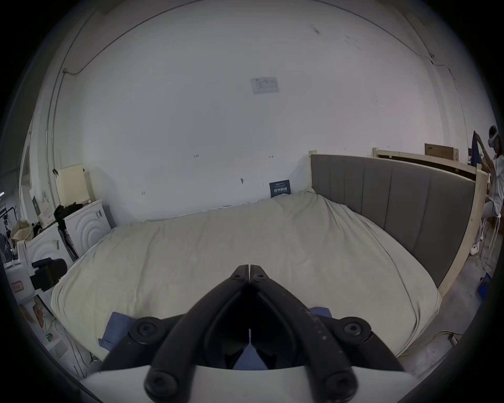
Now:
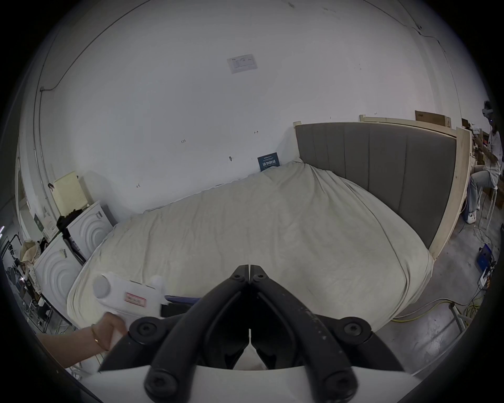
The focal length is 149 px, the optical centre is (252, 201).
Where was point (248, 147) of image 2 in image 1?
[261, 171]
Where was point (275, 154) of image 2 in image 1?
[287, 181]
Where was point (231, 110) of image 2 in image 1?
[248, 131]
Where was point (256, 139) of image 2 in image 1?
[270, 164]
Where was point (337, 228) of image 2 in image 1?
[353, 267]
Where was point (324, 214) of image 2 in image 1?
[339, 252]
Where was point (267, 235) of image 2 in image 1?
[279, 270]
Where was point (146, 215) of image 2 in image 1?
[147, 225]
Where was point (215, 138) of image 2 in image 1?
[229, 158]
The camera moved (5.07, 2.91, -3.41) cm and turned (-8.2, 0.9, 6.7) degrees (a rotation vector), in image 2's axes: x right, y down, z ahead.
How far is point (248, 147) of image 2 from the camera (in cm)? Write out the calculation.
Match in image 1: (261, 171)
Lens distortion: small
Without the rotation = (261, 171) rotated by (8.2, -0.9, -6.7) degrees = (254, 147)
Disparity in x = 254 − 248 = 6 px, too small to triangulate
Depth by eye ≈ 119.9 cm
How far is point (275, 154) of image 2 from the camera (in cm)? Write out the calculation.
Match in image 1: (287, 181)
Lens distortion: small
Without the rotation = (287, 181) rotated by (8.2, -0.9, -6.7) degrees = (282, 155)
Disparity in x = 282 − 275 = 7 px, too small to triangulate
Depth by eye ≈ 124.7 cm
